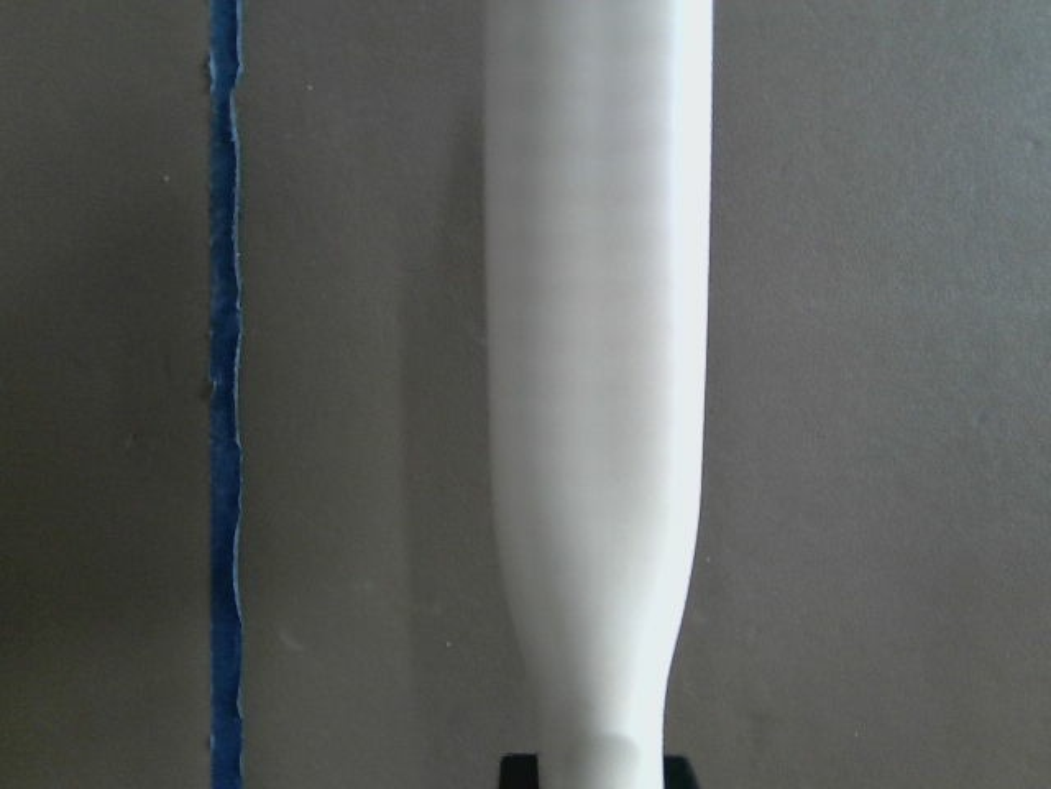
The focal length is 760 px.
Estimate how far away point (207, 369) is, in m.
0.229
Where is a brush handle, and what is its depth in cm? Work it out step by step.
Pixel: (596, 83)
Opposite edges: (489, 392), (701, 395)
Size in pixels = sqrt((701 - 489)**2 + (395 - 392)**2) = 212 px
Physical size ~ 3.7 cm
Distance = focal length * physical size / size in pixels = 760 * 3.7 / 212 = 13.3 cm
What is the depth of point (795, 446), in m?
0.229
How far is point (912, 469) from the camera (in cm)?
22.9
